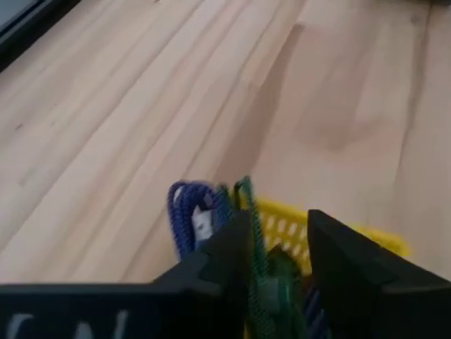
Q1. 20 mm forward along the gripper axis — would that still leave it short of the yellow basket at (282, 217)?
A: No B: Yes
A1. B: Yes

